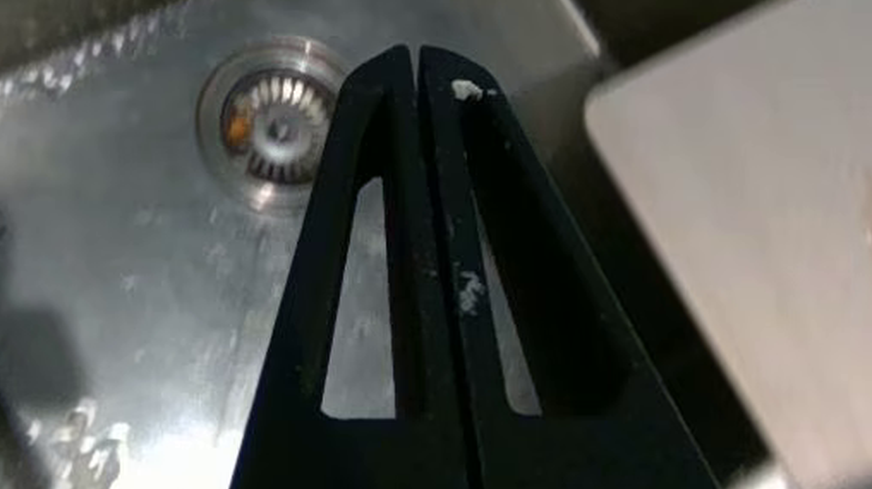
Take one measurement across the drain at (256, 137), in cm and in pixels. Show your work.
True size ~ 11.0 cm
Opposite edges: (240, 198), (284, 40)
Size in the image = sqrt((284 - 240)**2 + (198 - 40)**2) = 164 px
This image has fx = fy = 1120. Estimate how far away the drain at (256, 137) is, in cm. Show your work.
Depth = focal length * true size / size in the image = 1120 * 11.0 / 164 = 75.1 cm
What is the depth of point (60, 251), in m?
0.666
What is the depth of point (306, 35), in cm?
74.7
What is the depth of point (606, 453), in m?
0.082
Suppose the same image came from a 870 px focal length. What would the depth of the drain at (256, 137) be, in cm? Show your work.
Depth = focal length * true size / size in the image = 870 * 11.0 / 164 = 58.4 cm
